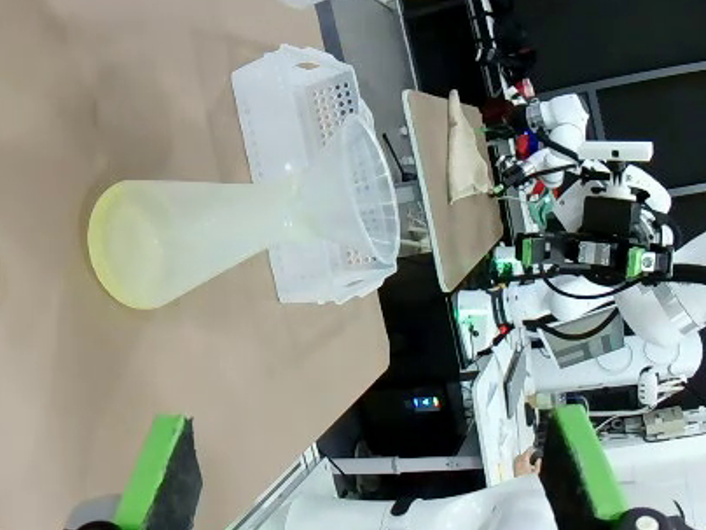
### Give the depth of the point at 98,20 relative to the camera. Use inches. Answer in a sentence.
That's 19.2 inches.

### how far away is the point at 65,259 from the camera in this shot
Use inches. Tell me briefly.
Looks like 16.9 inches.

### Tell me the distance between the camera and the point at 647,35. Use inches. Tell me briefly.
Somewhere near 162.6 inches.

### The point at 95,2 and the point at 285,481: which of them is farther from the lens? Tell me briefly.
The point at 285,481.

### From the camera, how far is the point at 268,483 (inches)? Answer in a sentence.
The point at 268,483 sits about 24.3 inches away.

